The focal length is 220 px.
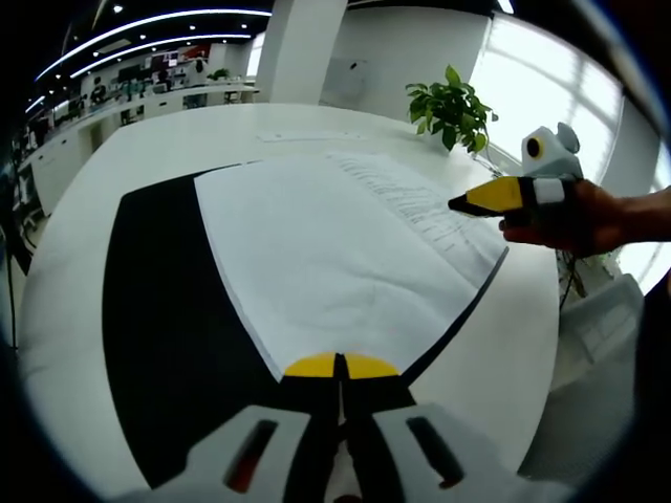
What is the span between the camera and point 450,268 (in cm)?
19.8

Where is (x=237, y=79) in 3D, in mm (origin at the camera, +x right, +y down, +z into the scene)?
(-2578, -4416, 3918)

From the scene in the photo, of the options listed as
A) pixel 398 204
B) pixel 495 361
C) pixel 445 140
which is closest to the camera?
pixel 495 361

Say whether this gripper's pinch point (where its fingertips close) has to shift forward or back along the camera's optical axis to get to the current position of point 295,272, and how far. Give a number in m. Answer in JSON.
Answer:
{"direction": "forward", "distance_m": 0.046}

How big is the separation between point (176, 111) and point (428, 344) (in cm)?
232.6

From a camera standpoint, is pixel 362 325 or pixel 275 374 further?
pixel 362 325

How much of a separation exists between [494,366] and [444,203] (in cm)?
24.8

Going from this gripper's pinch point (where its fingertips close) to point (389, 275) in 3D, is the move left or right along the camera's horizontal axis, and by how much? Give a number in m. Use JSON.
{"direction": "right", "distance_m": 0.038}

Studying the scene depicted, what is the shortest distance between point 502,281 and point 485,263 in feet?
0.149

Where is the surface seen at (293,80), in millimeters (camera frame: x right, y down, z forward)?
(-558, -2117, 2083)

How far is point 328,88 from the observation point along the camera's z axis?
284.5 centimetres

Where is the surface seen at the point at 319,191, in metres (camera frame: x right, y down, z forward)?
(-0.022, -0.071, 0.252)

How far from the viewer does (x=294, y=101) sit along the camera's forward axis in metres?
2.329

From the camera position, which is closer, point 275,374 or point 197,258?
point 275,374

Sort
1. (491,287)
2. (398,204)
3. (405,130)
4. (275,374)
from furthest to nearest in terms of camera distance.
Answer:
(405,130), (398,204), (491,287), (275,374)

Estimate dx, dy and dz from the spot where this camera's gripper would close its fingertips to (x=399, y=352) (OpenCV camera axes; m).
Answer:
(0.037, 0.007, 0.015)

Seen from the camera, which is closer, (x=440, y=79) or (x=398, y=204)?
(x=398, y=204)

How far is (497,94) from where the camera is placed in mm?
1404

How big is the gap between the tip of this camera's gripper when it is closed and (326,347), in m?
0.014

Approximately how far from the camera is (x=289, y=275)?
0.159m

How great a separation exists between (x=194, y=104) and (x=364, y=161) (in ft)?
14.904

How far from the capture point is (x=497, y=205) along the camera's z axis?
0.428 ft

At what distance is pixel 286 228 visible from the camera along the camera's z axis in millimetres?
194

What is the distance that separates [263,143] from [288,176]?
0.554 feet

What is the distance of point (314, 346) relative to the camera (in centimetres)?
12.4

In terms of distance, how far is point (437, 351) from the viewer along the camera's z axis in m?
0.141

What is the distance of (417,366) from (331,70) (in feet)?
12.759
